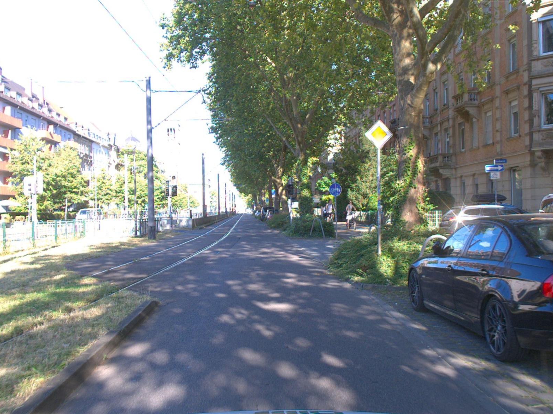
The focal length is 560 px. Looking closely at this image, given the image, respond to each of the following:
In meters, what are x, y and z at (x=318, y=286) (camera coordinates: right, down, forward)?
(0.85, 1.55, 11.34)

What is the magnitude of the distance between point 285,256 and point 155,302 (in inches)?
399

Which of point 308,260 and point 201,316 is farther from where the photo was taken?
point 308,260

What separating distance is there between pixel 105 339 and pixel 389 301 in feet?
16.7

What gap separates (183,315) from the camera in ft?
27.0

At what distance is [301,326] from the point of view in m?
7.62

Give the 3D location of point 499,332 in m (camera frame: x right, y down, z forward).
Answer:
(2.30, 1.23, 5.77)

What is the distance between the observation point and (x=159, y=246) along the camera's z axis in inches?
985

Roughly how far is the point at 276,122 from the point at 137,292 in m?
30.6

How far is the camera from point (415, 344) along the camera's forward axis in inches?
255

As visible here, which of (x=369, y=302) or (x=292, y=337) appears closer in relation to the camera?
(x=292, y=337)

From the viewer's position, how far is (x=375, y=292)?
10.4 meters

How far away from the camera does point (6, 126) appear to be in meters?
69.8

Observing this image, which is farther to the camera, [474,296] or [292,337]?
[292,337]

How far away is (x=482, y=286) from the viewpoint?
19.7ft

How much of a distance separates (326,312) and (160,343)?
297 centimetres

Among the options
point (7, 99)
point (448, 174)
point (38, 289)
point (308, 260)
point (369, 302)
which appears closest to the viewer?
point (369, 302)

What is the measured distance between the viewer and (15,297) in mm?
10036

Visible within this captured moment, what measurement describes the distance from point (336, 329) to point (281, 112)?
96.8 feet

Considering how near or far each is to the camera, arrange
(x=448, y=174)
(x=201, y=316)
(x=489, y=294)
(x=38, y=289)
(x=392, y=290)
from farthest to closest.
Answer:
1. (x=448, y=174)
2. (x=38, y=289)
3. (x=392, y=290)
4. (x=201, y=316)
5. (x=489, y=294)

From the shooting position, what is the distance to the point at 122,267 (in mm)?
15611

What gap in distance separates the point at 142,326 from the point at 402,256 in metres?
5.90

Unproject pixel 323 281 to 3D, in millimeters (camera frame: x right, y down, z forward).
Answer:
(1042, 1557, 12338)
